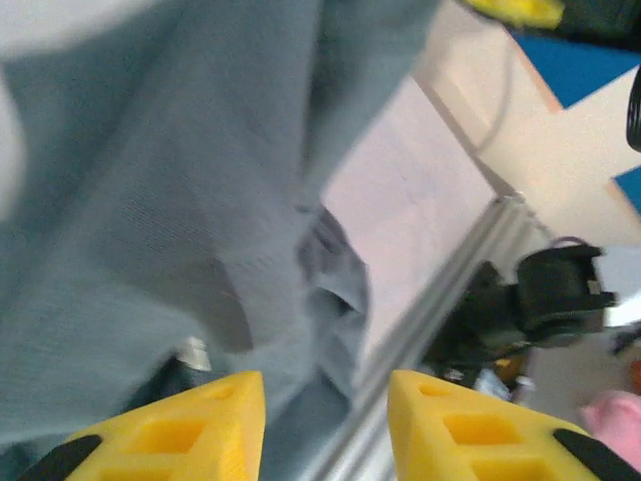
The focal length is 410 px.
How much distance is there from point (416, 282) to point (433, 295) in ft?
0.089

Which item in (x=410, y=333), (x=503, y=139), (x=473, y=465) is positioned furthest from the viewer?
(x=503, y=139)

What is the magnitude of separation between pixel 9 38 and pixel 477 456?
0.393 m

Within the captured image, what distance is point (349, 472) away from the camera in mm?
319

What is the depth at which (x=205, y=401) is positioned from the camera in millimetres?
76

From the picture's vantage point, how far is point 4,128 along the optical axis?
27.3cm

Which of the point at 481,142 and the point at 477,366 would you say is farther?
the point at 481,142

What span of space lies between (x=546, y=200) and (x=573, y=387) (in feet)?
0.968

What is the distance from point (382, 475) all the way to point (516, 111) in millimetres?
559

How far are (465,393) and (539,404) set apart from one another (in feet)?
1.696

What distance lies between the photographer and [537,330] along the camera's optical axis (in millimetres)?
379

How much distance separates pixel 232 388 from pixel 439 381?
0.139ft

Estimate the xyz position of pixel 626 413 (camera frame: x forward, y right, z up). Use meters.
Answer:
(0.515, 0.391, -0.222)

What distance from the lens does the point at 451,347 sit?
437 mm

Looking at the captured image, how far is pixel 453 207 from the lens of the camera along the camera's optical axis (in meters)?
0.557

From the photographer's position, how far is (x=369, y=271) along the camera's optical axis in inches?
16.47

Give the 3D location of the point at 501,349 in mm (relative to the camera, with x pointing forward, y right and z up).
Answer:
(442, 198, -120)

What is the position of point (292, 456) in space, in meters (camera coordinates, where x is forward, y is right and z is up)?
(0.275, -0.019, -0.148)

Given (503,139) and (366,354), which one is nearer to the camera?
(366,354)

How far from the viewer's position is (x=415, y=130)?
577 mm

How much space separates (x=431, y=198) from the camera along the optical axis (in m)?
0.534

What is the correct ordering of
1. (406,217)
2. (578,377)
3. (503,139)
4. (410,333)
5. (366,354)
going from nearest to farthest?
1. (366,354)
2. (410,333)
3. (406,217)
4. (578,377)
5. (503,139)

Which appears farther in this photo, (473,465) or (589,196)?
(589,196)
